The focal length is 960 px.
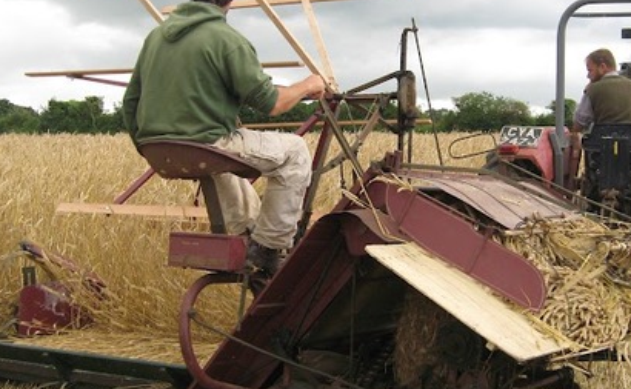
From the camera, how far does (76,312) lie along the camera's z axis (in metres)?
5.21

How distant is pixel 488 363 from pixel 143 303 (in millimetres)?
2401

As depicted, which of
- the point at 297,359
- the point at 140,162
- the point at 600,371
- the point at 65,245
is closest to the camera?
the point at 297,359

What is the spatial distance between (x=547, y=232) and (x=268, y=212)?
1.13 m

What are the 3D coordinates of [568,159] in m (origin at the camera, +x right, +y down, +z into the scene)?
(1.76, -0.25, 6.69)

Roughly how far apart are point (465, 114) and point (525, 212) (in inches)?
203

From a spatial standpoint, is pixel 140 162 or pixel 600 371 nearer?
pixel 600 371

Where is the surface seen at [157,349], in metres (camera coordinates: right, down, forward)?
(-0.78, 0.77, 4.73)

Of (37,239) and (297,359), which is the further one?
(37,239)

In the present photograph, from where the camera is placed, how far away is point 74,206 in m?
5.29

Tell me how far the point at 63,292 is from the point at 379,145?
829 cm

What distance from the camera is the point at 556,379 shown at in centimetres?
356

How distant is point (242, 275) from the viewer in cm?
384

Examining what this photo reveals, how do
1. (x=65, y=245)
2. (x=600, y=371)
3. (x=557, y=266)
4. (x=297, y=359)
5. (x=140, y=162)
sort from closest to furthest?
(x=557, y=266)
(x=297, y=359)
(x=600, y=371)
(x=65, y=245)
(x=140, y=162)

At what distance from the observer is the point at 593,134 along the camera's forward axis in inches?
245

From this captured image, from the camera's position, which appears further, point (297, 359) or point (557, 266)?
point (297, 359)

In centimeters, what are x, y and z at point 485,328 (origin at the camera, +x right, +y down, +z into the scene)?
(50, 40, 285)

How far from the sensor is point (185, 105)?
3.69 metres

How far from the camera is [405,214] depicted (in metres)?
3.37

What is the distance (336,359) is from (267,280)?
0.43 metres

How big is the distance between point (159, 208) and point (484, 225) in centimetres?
230

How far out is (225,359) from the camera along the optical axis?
3.80 metres

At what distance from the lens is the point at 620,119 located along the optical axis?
254 inches
